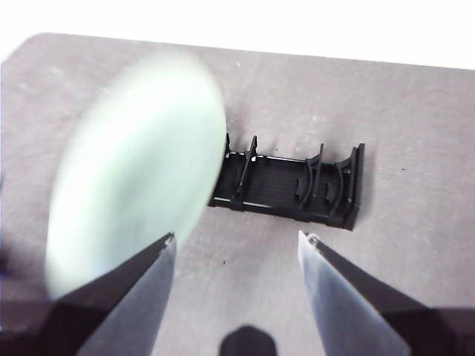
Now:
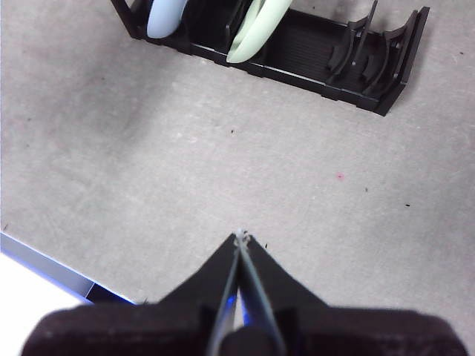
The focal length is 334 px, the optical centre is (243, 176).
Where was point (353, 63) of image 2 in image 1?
[314, 194]
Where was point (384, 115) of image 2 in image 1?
[351, 230]
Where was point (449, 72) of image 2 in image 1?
[397, 186]
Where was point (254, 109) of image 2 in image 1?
[241, 239]
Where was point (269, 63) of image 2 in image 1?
[246, 199]
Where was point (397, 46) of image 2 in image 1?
[348, 172]
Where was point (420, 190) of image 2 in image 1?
hidden
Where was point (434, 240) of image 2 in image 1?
hidden
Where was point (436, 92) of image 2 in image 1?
[390, 204]
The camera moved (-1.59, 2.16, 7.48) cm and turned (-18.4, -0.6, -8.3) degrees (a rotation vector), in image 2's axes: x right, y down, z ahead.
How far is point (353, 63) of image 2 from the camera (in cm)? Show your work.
Same point in image 1: (314, 194)
Lens distortion: small
Without the rotation = (314, 194) rotated by (18.4, 0.6, 8.3) degrees = (324, 96)
Shift in y = 96 - 63 = 33 px
Pixels from centre = 96 - 176 = -80 px
Depth = (focal length · move down - pixels from centre · move ahead) / shift = (334 · 2.16 - (-80) · 7.48) / 33 = (721.44 - (-598.4)) / 33 = 1319.84 / 33 = 40.0 cm
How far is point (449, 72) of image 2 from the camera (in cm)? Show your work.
Same point in image 1: (397, 186)
Lens distortion: small
Without the rotation = (397, 186) rotated by (18.4, 0.6, 8.3) degrees = (411, 100)
Shift in x = 411 - 449 = -38 px
Pixels from centre = 411 - 243 = 168 px
Depth = (focal length · move right - pixels from centre · move ahead) / shift = (334 · (-1.59) - 168 · 7.48) / (-38) = (-531.06 - 1256.64) / (-38) = -1787.7 / (-38) = 47.0 cm
